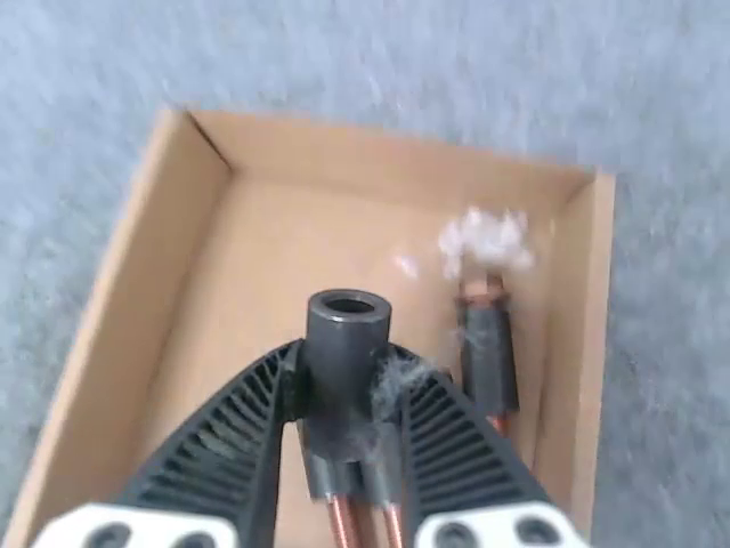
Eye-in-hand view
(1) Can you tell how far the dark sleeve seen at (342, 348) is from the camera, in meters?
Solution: 0.108 meters
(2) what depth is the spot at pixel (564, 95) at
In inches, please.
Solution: 9.0 inches
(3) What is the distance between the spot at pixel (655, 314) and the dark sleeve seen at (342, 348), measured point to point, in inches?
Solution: 5.6 inches
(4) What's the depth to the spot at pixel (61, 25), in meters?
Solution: 0.271 meters
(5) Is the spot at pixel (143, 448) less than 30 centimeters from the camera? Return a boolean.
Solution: True
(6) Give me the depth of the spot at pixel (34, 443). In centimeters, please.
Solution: 20.1 centimeters
